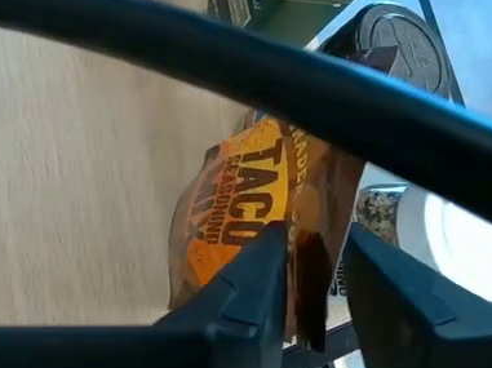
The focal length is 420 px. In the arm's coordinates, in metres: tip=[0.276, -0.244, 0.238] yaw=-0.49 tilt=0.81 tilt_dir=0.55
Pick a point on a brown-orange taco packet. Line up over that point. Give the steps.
Brown-orange taco packet: pixel (238, 196)
Where the gripper would land: (195, 266)
Error right in the picture ≈ -0.014 m (as if seen from straight overhead; perspective puts the point's pixel right of the landing spot)
Error up in the picture ≈ 0.014 m
Picture right, in the arm's axes = (cos(yaw), sin(yaw)) = (cos(-0.49), sin(-0.49)) = (0.882, -0.471)
Picture up, in the arm's axes = (-sin(yaw), cos(yaw)) = (0.471, 0.882)
Move = error right × picture right + error up × picture up = -0.014 × (0.882, -0.471) + 0.014 × (0.471, 0.882) = (-0.006, 0.019) m
New position = tip + move = (0.276, -0.244) + (-0.006, 0.019) = (0.270, -0.225) m
Length of the move = √((-0.006)² + 0.019²) = 0.01992 m
Already lined up (within 0.02 m)? 0.01992 < 0.02, so yes
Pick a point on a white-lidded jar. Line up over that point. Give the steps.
White-lidded jar: pixel (464, 243)
Where the gripper would land: (195, 266)
Error right in the picture ≈ 0.051 m
Error up in the picture ≈ 0.001 m
Picture right, in the arm's axes = (cos(yaw), sin(yaw)) = (cos(-0.49), sin(-0.49)) = (0.882, -0.471)
Picture up, in the arm's axes = (-sin(yaw), cos(yaw)) = (0.471, 0.882)
Move = error right × picture right + error up × picture up = 0.051 × (0.882, -0.471) + 0.001 × (0.471, 0.882) = (0.045, -0.023) m
New position = tip + move = (0.276, -0.244) + (0.045, -0.023) = (0.321, -0.267) m
Length of the move = √(0.045² + (-0.023)²) = 0.051 m
Already lined up (within 0.02 m)? 0.051 ≥ 0.02, so no
